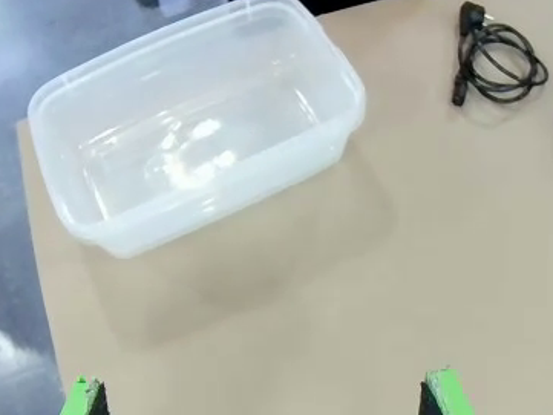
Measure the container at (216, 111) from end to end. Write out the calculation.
Real size: about 33.3 cm
Endpoints: (48, 187), (341, 55)
Size in pixels = sqrt((341 - 48)^2 + (187 - 55)^2) = 321 px
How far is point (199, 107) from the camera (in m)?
0.671
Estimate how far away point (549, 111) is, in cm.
65.6
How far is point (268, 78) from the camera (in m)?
0.685
